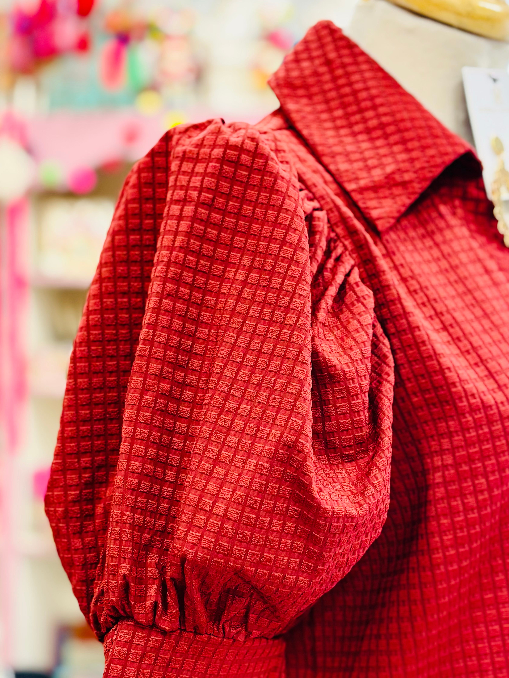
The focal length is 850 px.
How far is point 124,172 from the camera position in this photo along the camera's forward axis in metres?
2.72

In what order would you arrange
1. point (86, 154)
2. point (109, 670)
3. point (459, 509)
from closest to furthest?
point (109, 670) → point (459, 509) → point (86, 154)

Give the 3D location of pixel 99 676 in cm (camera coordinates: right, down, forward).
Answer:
(-46, 100, 249)

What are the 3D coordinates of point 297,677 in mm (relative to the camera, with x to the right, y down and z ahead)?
(36, 279, 695)

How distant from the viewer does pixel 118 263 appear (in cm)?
67

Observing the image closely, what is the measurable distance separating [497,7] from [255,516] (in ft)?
1.82

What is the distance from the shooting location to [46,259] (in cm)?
253

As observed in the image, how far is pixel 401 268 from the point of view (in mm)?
693

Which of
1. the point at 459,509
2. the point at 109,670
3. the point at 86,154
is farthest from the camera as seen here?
the point at 86,154

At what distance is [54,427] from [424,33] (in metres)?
2.05

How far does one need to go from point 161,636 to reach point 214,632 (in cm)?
4

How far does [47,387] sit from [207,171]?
1.97 meters

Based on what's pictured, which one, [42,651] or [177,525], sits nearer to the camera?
[177,525]

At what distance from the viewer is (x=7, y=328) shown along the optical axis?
2480 mm

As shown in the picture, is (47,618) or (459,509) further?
(47,618)

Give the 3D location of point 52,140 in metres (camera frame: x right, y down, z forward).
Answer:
(-0.57, -0.56, 2.41)

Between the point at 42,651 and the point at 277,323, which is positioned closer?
the point at 277,323

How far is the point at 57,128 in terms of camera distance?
240 cm

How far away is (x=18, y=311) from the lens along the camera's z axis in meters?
2.48

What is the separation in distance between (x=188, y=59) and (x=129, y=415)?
78.1 inches

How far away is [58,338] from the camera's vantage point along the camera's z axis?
266 centimetres

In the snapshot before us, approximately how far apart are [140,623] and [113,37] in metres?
2.12

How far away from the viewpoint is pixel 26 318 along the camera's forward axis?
2494mm
